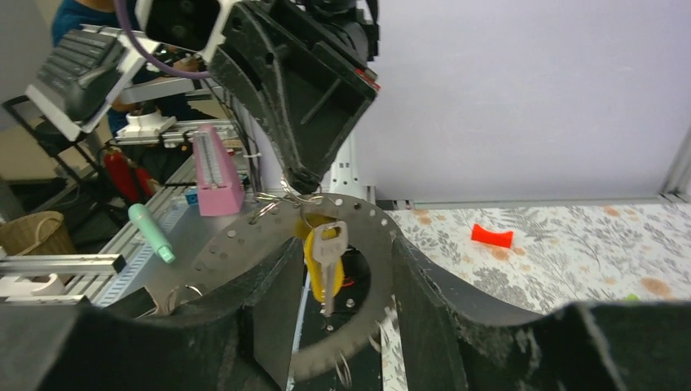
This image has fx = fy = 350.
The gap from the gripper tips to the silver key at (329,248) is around 28 millimeters.
